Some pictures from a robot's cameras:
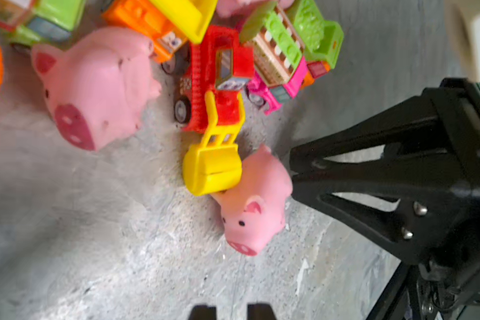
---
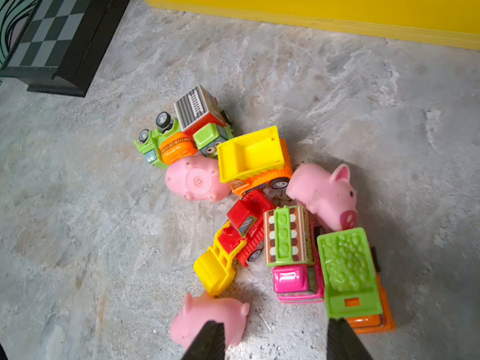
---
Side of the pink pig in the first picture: left.
